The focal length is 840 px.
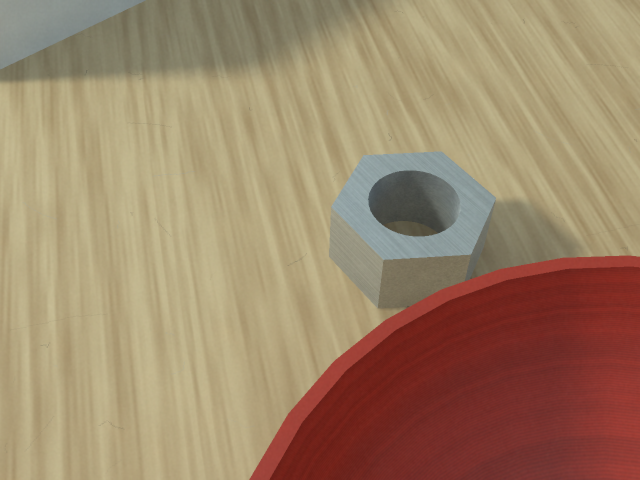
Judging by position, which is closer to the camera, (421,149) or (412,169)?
(412,169)

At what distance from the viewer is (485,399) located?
7.05 inches

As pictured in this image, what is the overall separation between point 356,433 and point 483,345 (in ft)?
0.112

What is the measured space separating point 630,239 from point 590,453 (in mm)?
81

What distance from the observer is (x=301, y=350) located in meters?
0.214

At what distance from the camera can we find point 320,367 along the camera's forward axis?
211 mm

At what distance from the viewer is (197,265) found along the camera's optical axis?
232 mm

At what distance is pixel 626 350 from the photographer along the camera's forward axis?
0.182 meters

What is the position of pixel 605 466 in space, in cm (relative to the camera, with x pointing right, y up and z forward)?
(6.3, -5.0, 18.4)

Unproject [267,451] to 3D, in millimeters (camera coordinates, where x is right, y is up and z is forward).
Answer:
(-9, -36, 143)

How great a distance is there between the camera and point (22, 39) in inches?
11.38

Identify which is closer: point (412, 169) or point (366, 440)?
point (366, 440)

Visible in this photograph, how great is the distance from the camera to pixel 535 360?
0.181 metres

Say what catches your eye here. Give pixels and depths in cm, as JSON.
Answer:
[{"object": "nut", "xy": [411, 199], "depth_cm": 23.9}]

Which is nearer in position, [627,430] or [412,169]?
[627,430]

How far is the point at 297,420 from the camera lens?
14.7cm

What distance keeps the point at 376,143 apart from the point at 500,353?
107mm

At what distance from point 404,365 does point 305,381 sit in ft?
0.154
